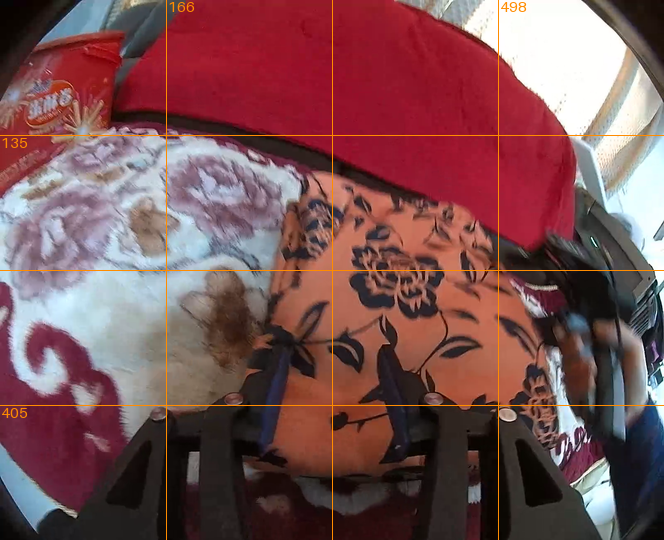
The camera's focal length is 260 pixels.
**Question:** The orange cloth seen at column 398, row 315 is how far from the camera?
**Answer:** about 153 mm

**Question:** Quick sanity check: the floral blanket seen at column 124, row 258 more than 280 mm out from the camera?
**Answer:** no

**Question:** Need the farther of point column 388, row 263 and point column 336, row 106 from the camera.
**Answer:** point column 336, row 106

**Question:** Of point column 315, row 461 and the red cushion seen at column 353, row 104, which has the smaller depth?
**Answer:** point column 315, row 461

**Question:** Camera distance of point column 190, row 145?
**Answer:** about 255 mm

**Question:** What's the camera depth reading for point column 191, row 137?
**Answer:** about 282 mm

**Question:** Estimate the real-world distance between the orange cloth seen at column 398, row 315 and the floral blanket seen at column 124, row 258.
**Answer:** about 186 mm

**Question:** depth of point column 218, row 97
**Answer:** about 321 mm

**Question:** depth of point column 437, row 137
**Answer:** about 401 mm

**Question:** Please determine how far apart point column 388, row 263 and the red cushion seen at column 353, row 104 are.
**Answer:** about 352 mm

